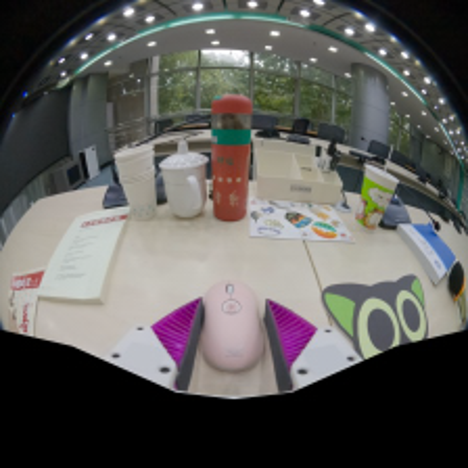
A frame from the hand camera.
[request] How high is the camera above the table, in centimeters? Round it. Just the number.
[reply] 19
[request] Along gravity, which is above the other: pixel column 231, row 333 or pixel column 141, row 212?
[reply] pixel column 231, row 333
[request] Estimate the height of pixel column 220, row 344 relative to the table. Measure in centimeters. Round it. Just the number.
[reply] 4
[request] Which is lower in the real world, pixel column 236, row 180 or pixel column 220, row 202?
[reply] pixel column 220, row 202
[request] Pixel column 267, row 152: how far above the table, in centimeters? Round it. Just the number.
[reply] 9
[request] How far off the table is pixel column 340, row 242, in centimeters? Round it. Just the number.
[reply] 0
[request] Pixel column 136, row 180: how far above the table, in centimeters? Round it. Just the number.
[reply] 9
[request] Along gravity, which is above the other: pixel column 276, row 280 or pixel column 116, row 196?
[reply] pixel column 116, row 196
